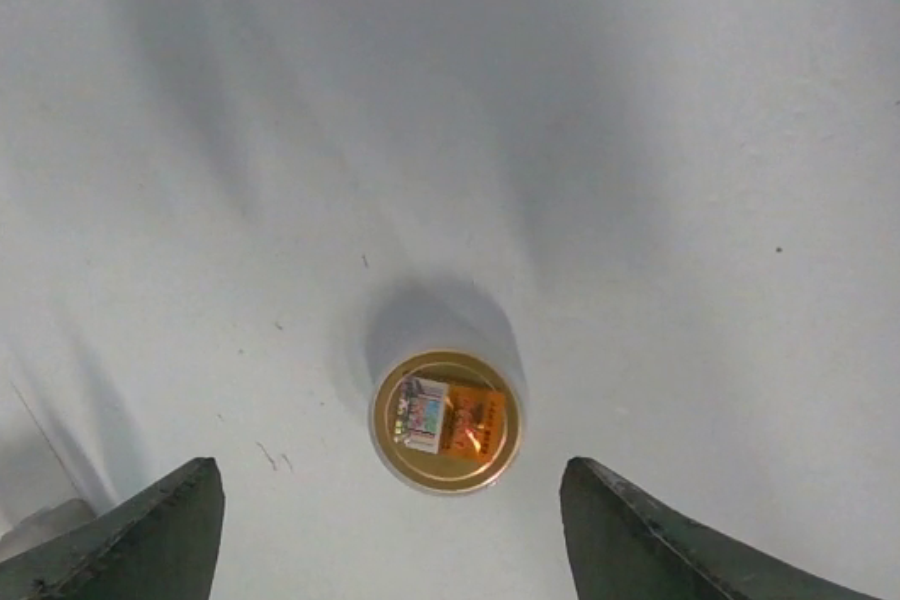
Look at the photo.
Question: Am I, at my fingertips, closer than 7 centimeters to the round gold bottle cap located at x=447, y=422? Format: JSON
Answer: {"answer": true}

